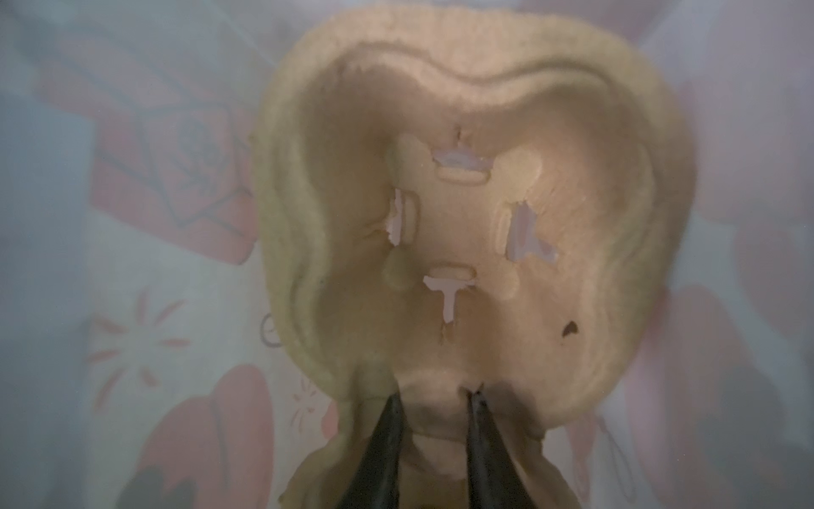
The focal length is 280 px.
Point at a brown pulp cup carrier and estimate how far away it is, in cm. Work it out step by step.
Pixel: (405, 83)
Edge pixels: (263, 258), (673, 255)
Size in pixels = √((673 - 263)² + (258 - 255)²) = 410 px
Physical size ≈ 10.9 cm
Depth = focal length × physical size / size in pixels = 280 × 10.9 / 410 = 7.4 cm
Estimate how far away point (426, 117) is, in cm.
8.4
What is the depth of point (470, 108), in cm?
7.5
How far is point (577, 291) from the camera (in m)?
0.086
